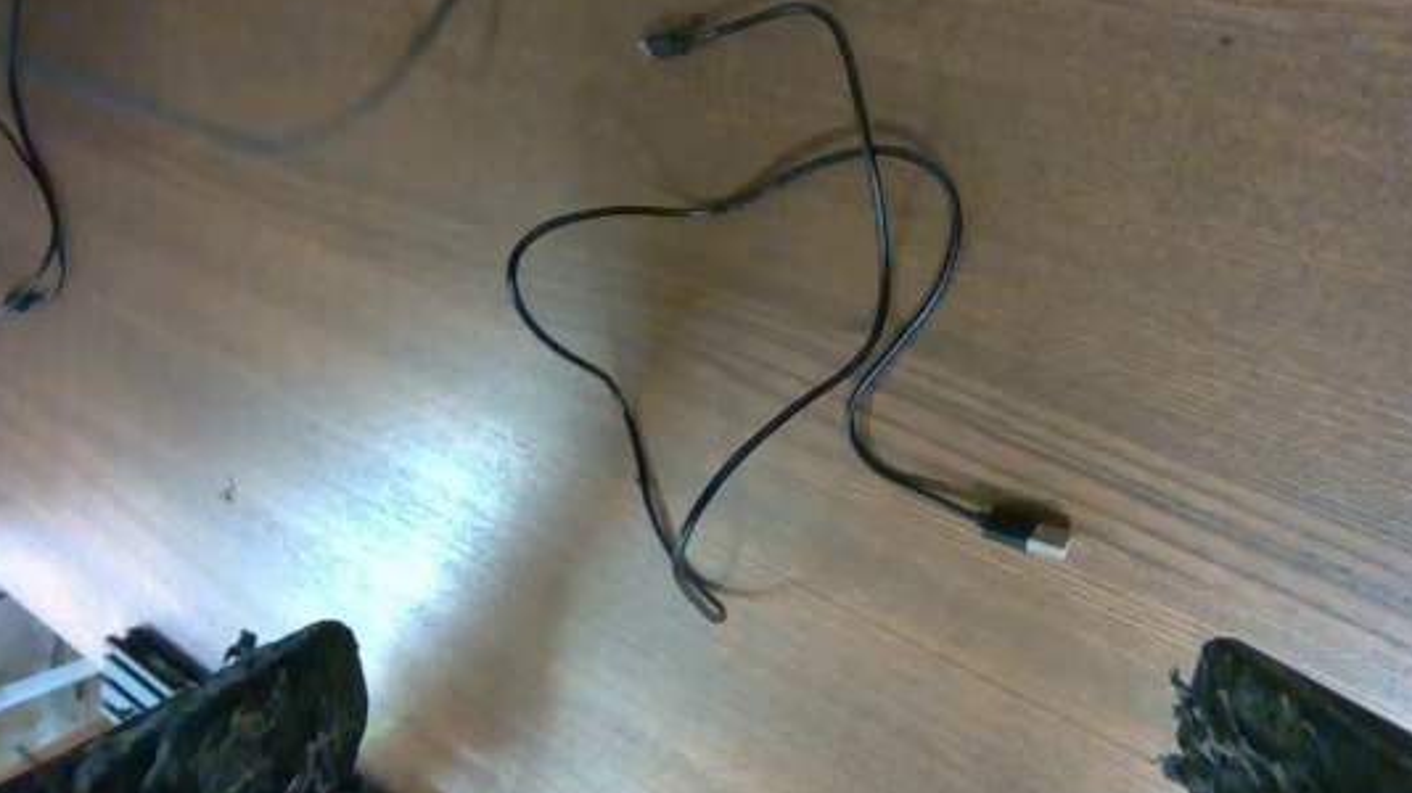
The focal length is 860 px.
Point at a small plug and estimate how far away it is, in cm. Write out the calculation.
Location: (1021, 522)
Opposite edges: (985, 511), (1070, 539)
Apparent span = √((1070 - 985)² + (539 - 511)²) = 89 px
Physical span ≈ 3.1 cm
Distance = focal length × physical span / apparent span = 860 × 3.1 / 89 = 30.0 cm
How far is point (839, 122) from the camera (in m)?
0.32
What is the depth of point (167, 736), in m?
0.07
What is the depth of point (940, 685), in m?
0.33
